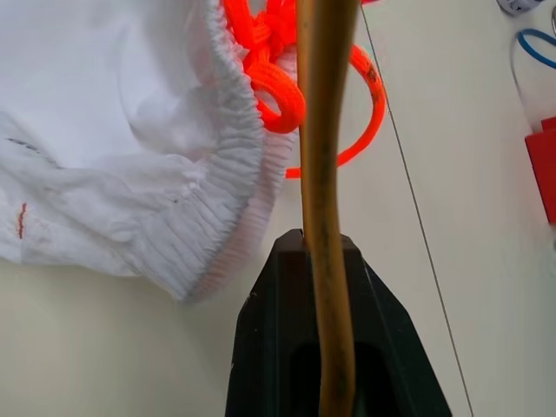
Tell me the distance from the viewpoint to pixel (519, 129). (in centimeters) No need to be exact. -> 37
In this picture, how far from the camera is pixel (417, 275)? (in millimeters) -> 250
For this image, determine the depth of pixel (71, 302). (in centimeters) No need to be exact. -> 12
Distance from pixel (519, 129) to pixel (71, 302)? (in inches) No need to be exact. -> 17
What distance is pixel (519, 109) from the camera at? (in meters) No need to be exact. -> 0.38
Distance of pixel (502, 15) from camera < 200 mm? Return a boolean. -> false
